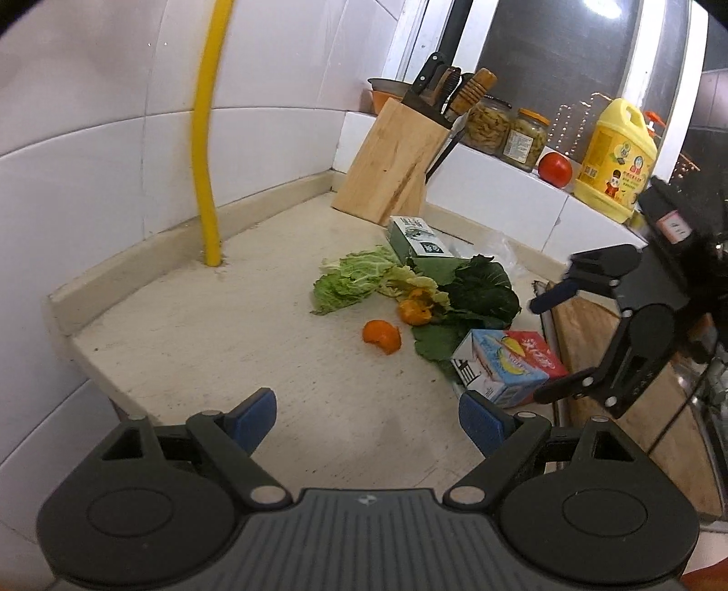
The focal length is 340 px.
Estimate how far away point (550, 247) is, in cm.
57.3
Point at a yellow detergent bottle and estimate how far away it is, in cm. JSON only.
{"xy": [614, 159], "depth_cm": 43.2}
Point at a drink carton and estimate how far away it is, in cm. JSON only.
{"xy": [509, 364], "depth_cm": 26.5}
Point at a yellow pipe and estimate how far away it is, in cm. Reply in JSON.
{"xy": [205, 159], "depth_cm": 29.2}
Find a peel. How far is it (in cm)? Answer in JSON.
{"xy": [382, 335], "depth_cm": 31.0}
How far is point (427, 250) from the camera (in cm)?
42.0
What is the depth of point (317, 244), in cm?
45.1
